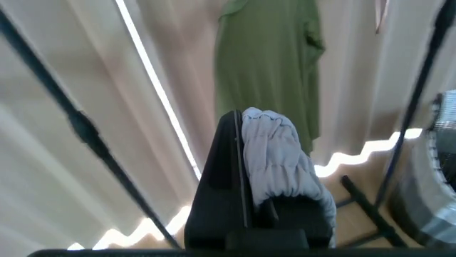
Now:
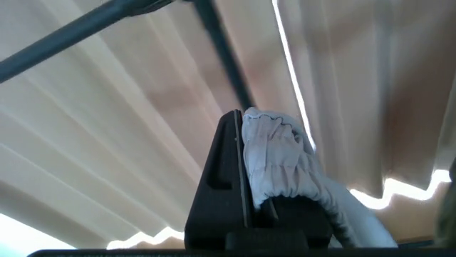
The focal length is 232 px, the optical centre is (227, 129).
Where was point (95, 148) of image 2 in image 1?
out of view
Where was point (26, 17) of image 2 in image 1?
out of view
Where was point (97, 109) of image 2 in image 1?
out of view
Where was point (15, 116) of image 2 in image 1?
out of view
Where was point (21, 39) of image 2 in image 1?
out of view
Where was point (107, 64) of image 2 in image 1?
out of view
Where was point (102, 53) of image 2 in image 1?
out of view
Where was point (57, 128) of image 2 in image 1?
out of view
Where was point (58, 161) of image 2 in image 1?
out of view
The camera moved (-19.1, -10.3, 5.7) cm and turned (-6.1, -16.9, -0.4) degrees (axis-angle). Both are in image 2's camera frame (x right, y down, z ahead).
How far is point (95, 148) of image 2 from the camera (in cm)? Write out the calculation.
In image 1: out of view, so can't triangulate
Estimated depth ≈ 72.2 cm
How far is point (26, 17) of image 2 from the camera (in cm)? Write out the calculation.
In image 1: out of view, so can't triangulate
Estimated depth ≈ 45.9 cm
